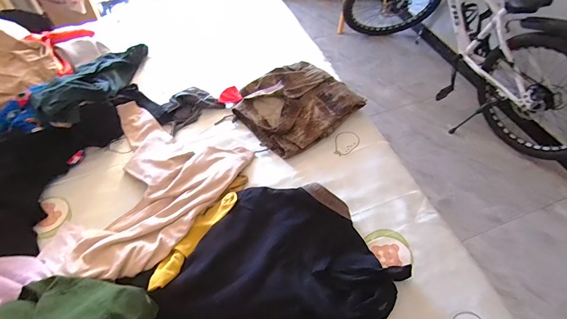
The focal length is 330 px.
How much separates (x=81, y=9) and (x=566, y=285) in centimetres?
313.8

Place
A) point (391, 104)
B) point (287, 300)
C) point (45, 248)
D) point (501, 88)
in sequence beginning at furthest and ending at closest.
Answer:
point (391, 104), point (501, 88), point (45, 248), point (287, 300)

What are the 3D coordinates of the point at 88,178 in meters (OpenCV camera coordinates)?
(-0.623, 0.061, 1.065)

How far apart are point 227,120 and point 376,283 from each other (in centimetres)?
73.8

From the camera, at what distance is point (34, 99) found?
1061 mm

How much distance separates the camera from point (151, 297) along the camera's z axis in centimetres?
76.9

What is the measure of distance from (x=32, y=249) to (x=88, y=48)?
875 millimetres

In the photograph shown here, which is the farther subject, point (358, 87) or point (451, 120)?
point (358, 87)

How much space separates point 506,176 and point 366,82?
38.46 inches

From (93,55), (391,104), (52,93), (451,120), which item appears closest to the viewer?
(52,93)

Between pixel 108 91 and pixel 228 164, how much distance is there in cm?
52.3

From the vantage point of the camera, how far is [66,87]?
105.9 centimetres

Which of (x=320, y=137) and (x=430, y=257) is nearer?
(x=430, y=257)

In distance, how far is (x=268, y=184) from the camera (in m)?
1.028

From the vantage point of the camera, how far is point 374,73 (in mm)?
2244

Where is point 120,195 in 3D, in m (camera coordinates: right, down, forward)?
(-0.489, 0.109, 1.003)

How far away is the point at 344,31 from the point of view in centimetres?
246.8

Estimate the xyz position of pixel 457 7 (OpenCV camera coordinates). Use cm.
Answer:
(89.2, -77.9, 170.8)

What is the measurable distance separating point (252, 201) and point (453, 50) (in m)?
1.950

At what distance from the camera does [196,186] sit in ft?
3.193

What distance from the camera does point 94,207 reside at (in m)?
0.992

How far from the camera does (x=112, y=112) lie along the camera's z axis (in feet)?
3.790

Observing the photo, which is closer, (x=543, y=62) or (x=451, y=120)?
(x=543, y=62)
